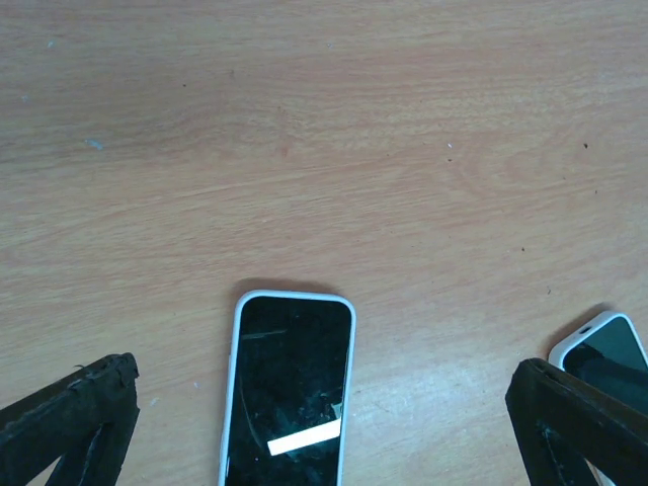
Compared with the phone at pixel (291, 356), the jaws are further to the right in the image.
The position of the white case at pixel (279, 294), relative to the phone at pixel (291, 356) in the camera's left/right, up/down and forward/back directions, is 1 cm left, 4 cm up and 0 cm back.
